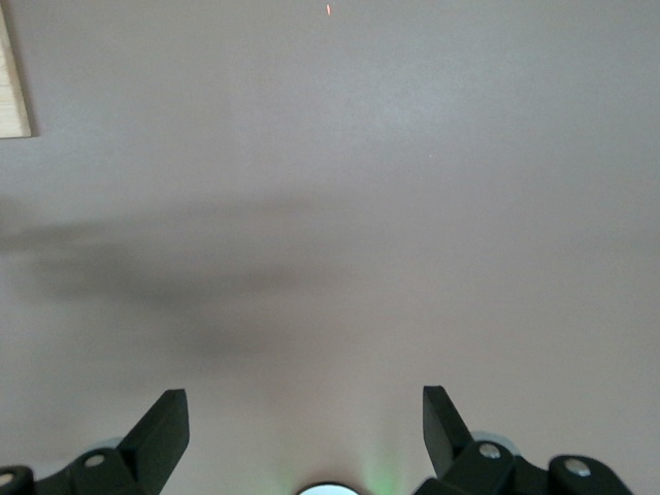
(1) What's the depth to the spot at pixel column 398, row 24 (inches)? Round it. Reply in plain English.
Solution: The camera is separated from the spot at pixel column 398, row 24 by 20 in.
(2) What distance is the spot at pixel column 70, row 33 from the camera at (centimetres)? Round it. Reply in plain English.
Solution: From the lens, the spot at pixel column 70, row 33 is about 52 cm away.
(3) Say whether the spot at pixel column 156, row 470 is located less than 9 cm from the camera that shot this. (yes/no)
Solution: No
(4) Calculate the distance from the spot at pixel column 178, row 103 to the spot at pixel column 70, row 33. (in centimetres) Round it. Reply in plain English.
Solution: The spot at pixel column 178, row 103 and the spot at pixel column 70, row 33 sit about 16 cm from each other.
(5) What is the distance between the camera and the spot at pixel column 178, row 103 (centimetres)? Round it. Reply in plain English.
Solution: The estimated depth of the spot at pixel column 178, row 103 from the camera is 54 cm.
